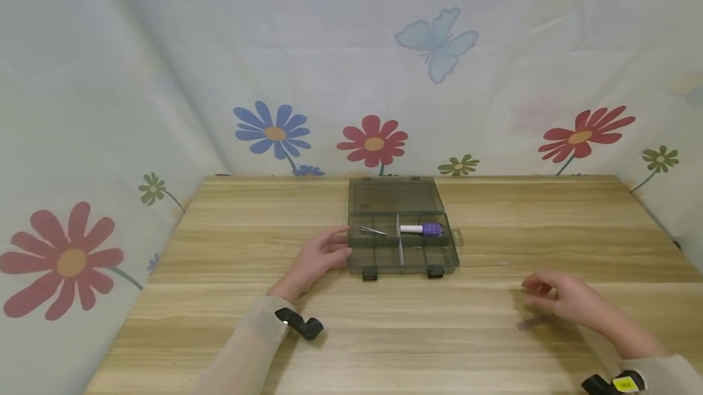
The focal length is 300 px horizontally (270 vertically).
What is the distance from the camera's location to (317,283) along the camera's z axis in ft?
1.728

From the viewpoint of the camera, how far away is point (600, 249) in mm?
551

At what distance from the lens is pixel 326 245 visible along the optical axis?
56.6cm

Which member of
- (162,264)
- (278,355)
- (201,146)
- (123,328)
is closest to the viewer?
(278,355)

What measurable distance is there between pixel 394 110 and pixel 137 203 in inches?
20.27

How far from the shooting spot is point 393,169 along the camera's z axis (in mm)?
710

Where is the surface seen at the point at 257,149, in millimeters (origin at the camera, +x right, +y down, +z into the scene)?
(-207, -118, 662)

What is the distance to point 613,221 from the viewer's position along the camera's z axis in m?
0.602

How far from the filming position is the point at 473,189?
68.6 cm

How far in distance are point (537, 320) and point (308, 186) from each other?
53.9cm

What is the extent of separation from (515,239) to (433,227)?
6.58 inches

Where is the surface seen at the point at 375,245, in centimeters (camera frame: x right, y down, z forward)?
(4.7, 10.4, 58.2)

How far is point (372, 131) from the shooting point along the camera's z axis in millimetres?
606

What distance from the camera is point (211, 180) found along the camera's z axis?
29.90 inches

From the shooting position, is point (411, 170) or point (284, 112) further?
point (411, 170)

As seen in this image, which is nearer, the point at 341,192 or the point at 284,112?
the point at 284,112

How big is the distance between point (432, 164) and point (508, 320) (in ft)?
1.249

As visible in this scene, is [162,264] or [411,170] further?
[411,170]

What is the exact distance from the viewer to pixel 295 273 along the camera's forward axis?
477 mm

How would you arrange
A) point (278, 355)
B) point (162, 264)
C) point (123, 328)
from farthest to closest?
point (162, 264) > point (123, 328) > point (278, 355)

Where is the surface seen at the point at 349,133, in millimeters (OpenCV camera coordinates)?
(-4, -148, 611)

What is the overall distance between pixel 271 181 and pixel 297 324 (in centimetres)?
41.8

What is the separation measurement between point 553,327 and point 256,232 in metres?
0.556
